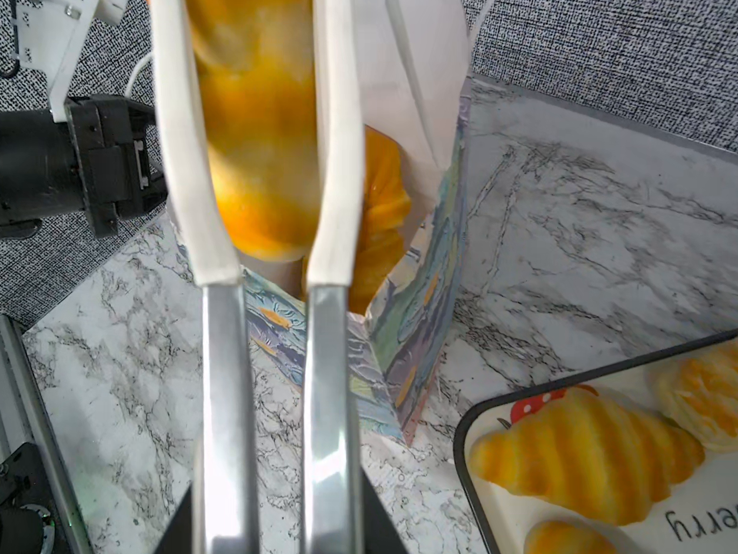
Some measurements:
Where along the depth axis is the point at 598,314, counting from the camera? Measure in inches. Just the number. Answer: 16.6
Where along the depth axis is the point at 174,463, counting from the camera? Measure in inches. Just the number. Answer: 14.9
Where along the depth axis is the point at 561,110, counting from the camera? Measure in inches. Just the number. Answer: 21.8
